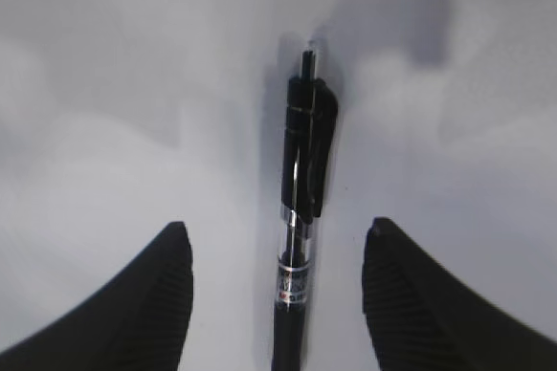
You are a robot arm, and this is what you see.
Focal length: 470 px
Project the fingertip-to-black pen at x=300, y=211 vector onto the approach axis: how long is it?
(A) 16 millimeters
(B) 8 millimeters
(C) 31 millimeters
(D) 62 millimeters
C
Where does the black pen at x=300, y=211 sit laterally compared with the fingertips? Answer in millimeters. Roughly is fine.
right by 9 millimeters
